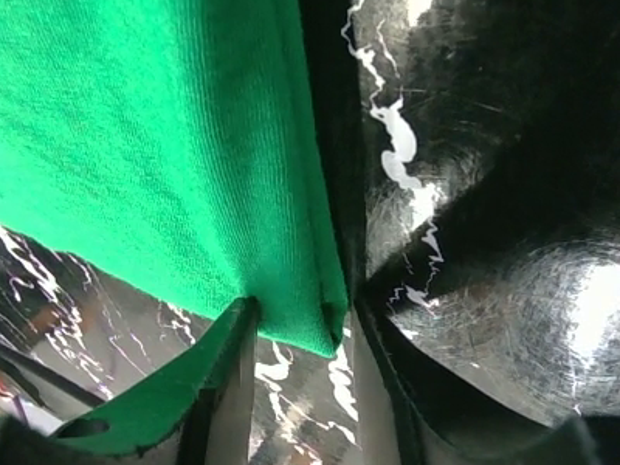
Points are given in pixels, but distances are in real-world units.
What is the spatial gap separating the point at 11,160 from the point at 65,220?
20mm

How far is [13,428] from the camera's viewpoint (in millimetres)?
36

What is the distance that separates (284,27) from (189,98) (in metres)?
0.018

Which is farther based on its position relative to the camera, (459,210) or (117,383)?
(117,383)

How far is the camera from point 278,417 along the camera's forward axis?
0.248 metres

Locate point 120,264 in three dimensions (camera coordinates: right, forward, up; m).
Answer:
(-0.051, 0.164, -0.009)

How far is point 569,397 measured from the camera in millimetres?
132

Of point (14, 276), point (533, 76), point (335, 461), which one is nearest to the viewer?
point (533, 76)

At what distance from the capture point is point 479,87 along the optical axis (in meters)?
0.088

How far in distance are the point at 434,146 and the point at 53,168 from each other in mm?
89

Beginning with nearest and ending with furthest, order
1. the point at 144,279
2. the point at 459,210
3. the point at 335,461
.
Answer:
the point at 459,210, the point at 144,279, the point at 335,461

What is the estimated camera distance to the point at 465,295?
0.409 ft

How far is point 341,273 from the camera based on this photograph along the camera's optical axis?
0.132m

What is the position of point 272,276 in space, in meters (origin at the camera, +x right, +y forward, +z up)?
(-0.008, 0.127, -0.009)

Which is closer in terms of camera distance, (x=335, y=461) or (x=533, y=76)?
(x=533, y=76)

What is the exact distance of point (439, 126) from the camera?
0.096 meters

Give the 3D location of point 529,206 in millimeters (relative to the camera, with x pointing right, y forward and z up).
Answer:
(36, 99, 4)

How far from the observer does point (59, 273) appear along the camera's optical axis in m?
0.261

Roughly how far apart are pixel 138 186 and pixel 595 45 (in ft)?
0.300

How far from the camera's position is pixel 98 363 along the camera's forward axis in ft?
1.144

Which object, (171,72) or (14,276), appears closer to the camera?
(171,72)

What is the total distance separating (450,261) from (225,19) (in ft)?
0.212

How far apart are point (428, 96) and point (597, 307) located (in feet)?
0.163
